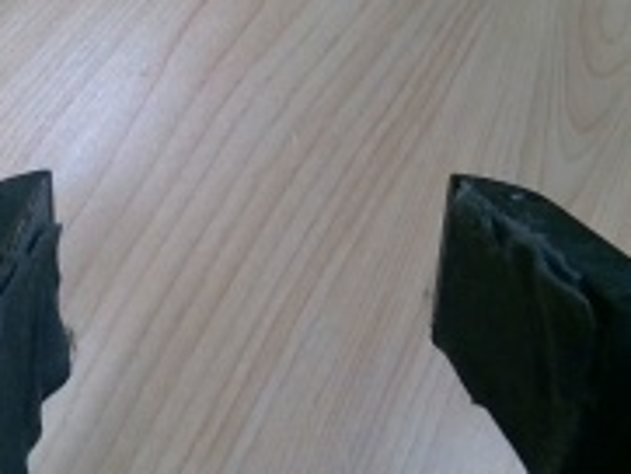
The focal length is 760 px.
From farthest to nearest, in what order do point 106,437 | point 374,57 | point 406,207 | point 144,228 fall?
point 374,57 > point 406,207 > point 144,228 > point 106,437

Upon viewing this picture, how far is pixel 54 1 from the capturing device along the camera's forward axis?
0.703ft

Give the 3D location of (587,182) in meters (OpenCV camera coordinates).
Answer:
(0.087, -0.018, 0.268)

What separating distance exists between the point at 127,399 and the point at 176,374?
1.4cm

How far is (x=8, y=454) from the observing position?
0.08 meters

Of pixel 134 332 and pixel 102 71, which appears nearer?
pixel 134 332

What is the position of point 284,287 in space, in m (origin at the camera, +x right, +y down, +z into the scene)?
(-0.009, 0.013, 0.204)

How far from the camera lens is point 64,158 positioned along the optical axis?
194 millimetres

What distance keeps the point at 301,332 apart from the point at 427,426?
40 mm

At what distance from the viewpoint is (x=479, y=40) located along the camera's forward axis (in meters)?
0.28

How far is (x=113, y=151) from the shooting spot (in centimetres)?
20.0

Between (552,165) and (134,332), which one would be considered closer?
(134,332)

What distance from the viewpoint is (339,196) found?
0.22 metres

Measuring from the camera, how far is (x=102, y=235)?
18.9 cm

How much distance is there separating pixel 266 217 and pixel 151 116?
4.3 cm

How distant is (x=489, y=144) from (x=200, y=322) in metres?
0.12

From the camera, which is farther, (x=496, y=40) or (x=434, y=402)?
(x=496, y=40)

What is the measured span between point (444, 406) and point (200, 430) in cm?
6.7

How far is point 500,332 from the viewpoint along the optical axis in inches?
3.69

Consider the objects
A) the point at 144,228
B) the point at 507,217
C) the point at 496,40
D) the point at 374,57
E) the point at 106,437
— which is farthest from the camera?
the point at 496,40

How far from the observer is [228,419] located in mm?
182

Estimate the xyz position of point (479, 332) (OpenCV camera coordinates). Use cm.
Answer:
(1.9, 1.2, 9.8)

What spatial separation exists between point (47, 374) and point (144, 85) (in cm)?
13.8
